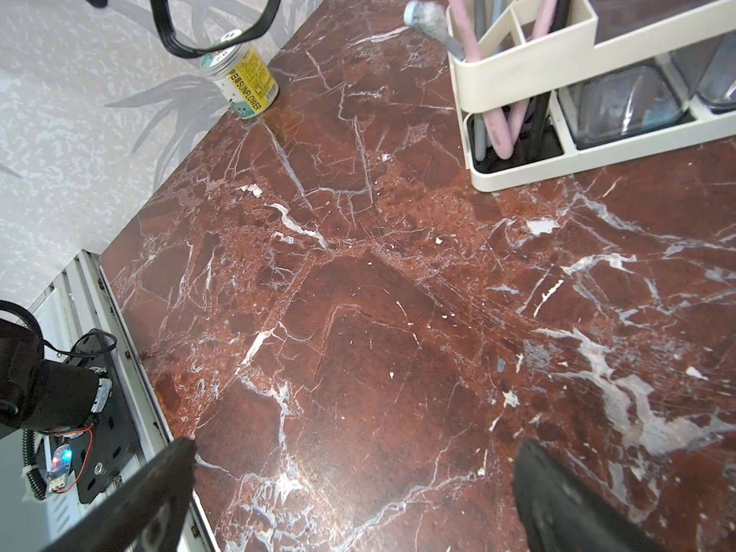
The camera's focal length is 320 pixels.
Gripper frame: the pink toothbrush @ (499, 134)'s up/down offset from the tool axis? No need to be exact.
Up 63 mm.
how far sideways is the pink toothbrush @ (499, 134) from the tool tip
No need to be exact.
Right 115 mm.
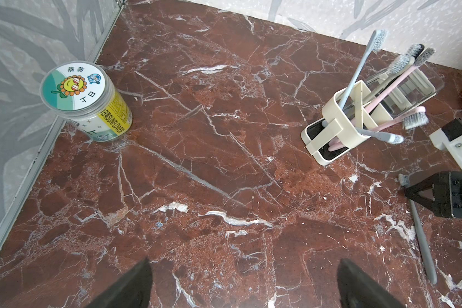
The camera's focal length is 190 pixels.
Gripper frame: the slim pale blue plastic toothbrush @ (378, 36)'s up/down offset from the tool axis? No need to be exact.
Up 117 mm.
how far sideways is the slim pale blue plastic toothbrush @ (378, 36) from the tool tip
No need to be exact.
Right 170 mm.
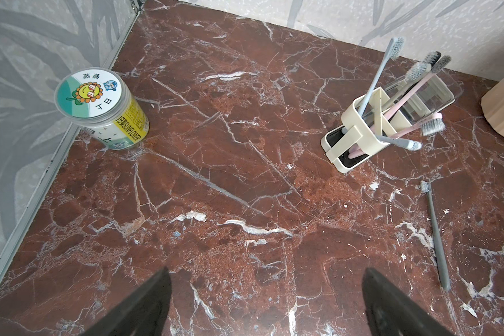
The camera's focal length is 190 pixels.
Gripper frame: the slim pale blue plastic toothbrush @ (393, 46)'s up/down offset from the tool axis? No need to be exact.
Up 109 mm.
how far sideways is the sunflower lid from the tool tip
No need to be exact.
Left 237 mm.
